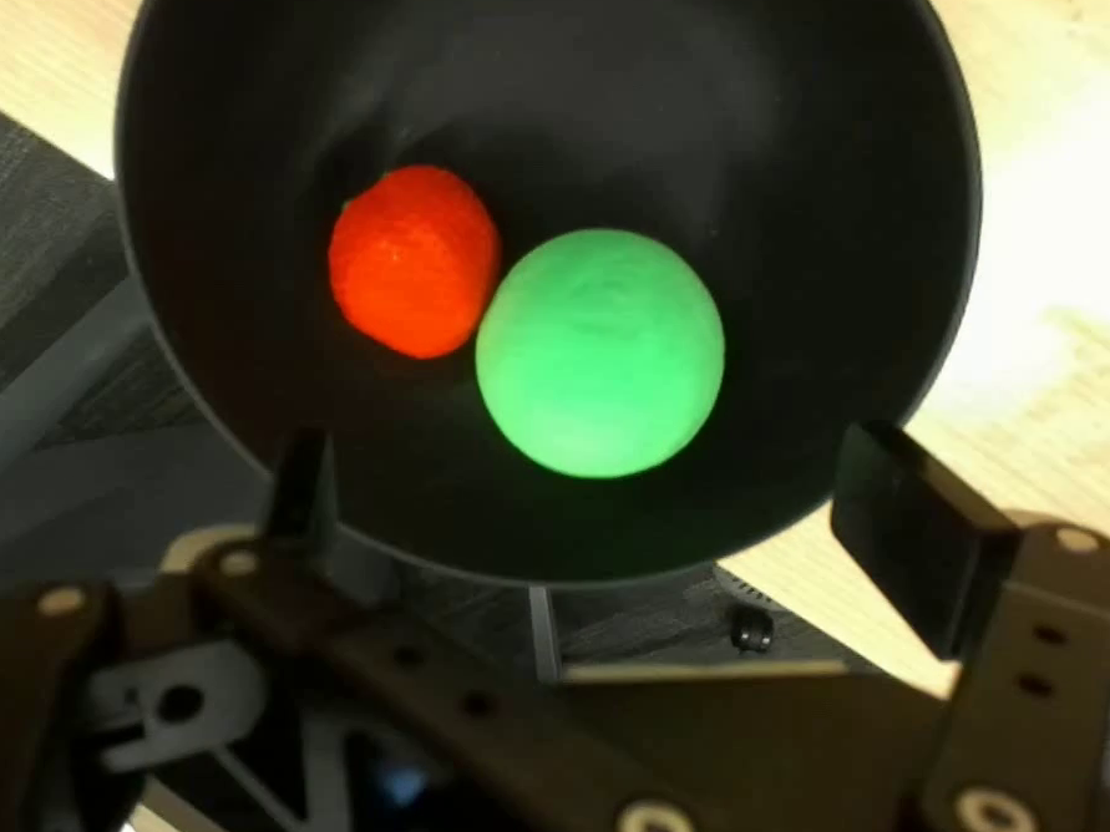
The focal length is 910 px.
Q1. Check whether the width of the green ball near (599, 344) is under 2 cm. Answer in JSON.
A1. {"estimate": false}

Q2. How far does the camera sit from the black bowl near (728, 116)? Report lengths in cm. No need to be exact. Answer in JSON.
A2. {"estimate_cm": 21}

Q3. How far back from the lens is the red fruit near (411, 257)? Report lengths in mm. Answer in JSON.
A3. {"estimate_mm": 204}

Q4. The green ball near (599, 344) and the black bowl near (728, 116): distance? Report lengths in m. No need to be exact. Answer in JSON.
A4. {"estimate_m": 0.07}

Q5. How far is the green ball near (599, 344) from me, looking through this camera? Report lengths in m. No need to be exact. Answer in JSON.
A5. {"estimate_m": 0.19}

